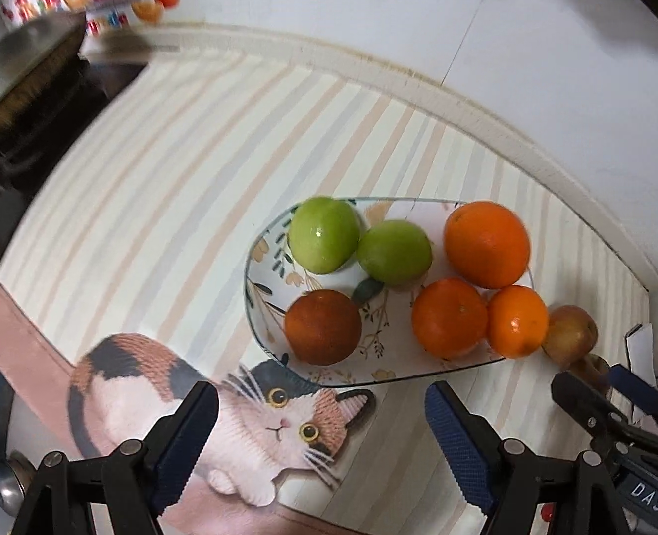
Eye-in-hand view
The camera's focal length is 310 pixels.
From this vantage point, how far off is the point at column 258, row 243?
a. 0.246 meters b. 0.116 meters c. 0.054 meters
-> a
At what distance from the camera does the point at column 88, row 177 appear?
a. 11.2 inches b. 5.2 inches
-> a
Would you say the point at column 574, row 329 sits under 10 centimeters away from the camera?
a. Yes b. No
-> b
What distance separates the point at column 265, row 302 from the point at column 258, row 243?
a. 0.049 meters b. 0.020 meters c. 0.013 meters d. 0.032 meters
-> a
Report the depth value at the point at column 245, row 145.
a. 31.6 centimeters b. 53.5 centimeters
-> a
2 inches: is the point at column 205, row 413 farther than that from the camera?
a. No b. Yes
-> b
